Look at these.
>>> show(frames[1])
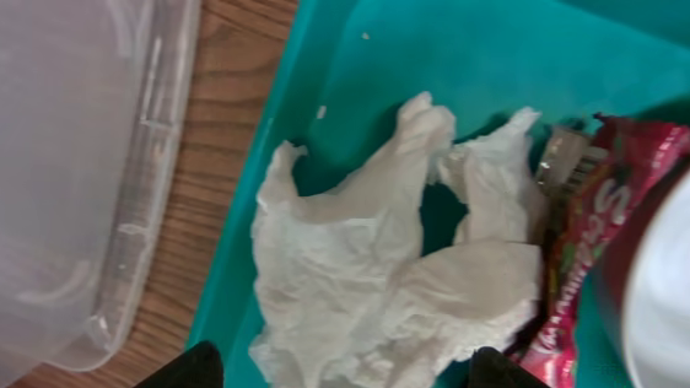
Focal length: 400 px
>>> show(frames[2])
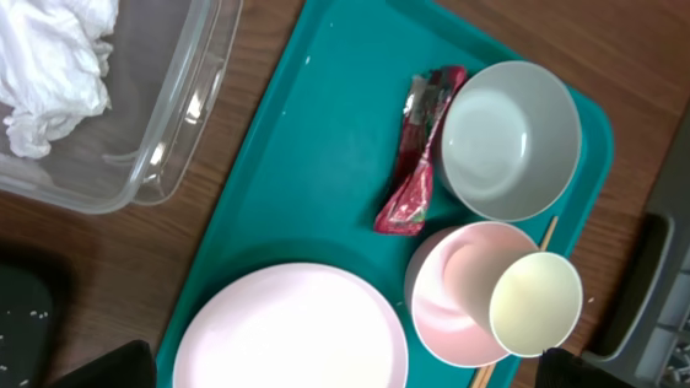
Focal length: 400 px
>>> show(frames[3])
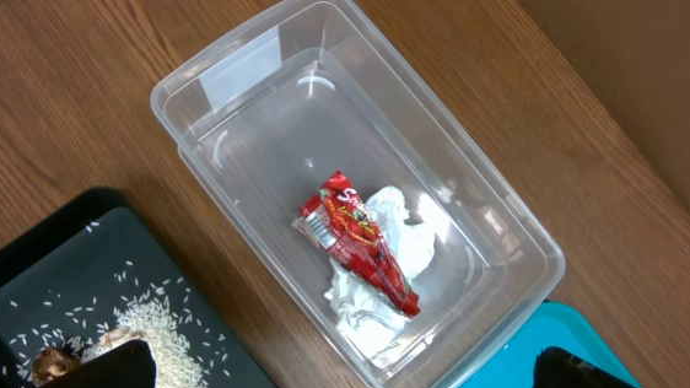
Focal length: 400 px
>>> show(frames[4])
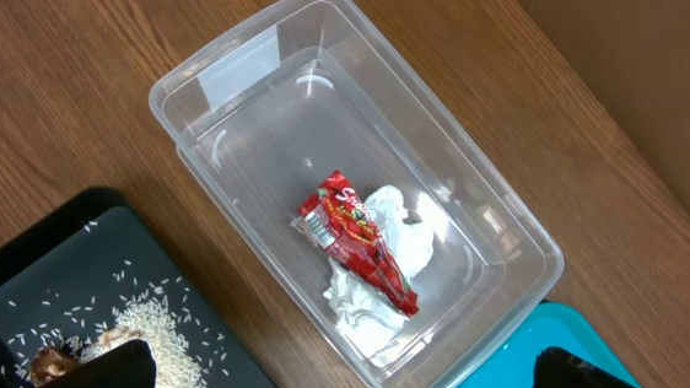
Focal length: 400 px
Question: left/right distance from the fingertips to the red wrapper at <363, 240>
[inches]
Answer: right by 0.6 inches

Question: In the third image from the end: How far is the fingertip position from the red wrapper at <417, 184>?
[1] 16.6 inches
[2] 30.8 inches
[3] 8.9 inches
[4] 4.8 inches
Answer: 3

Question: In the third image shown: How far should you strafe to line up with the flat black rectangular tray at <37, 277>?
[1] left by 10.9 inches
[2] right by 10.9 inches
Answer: 1

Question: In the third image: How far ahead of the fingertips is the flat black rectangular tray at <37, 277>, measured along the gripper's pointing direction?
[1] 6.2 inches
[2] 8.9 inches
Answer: 2

